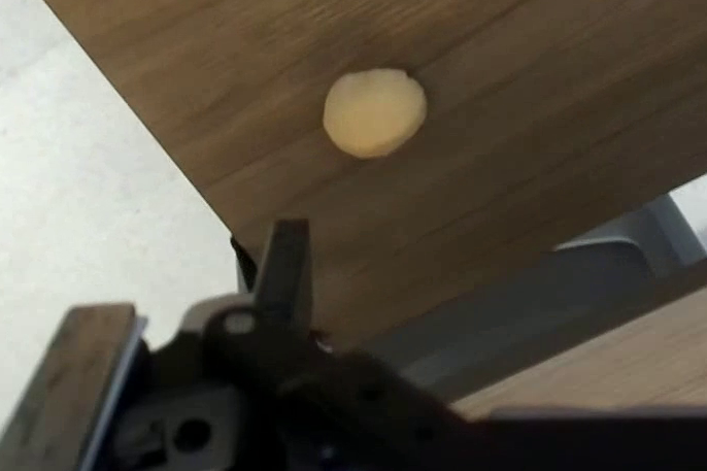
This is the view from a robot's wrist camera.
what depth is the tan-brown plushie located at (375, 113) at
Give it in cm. 36.2 centimeters
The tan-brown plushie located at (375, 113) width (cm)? 5.2 centimeters
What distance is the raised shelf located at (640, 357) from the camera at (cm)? 32.1 centimeters
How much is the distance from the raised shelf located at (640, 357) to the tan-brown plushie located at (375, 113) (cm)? 16.1 centimeters
